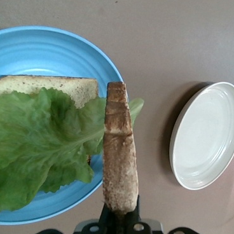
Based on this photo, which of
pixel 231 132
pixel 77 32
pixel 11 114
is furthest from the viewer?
pixel 231 132

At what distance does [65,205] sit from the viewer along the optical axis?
294mm

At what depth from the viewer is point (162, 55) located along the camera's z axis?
0.344 m

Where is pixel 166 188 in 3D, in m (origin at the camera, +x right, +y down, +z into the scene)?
(0.088, 0.127, 0.433)

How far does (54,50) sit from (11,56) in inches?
1.57

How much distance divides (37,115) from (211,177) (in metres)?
0.375

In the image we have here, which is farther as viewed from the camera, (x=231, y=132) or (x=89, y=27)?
(x=231, y=132)

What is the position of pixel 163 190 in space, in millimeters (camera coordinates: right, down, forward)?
(83, 128, 429)

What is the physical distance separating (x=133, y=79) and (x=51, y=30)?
0.431ft

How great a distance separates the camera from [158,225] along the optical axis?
0.426 feet

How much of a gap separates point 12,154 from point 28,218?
0.283 ft

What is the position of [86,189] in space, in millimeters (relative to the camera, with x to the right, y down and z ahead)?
(-37, 89, 307)

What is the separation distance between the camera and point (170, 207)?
45.5cm

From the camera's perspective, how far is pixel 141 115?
1.158 ft

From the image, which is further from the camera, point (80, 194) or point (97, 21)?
point (80, 194)

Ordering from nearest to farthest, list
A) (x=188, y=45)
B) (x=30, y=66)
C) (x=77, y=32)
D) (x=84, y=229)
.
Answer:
(x=84, y=229) < (x=30, y=66) < (x=77, y=32) < (x=188, y=45)

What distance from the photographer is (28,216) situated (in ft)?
0.887

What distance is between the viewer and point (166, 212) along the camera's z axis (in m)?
0.452

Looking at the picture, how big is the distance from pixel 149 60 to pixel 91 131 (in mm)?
147

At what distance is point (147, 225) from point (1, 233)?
0.758 ft

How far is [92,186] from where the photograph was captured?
1.014 feet

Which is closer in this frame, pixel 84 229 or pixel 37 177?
pixel 84 229

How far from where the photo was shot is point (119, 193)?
0.128m
